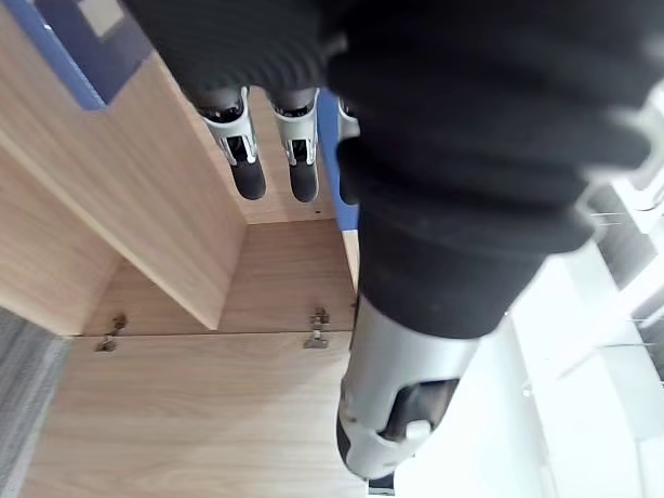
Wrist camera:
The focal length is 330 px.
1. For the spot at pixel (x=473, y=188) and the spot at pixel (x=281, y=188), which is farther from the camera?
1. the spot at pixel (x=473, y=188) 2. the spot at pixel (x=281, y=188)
2
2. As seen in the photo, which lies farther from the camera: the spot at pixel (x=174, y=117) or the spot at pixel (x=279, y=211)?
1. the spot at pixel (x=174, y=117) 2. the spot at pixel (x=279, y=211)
2
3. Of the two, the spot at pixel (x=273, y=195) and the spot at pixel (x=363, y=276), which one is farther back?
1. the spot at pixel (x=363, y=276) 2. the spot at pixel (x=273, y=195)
2
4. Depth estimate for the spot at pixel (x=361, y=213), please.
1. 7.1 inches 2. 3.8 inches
2
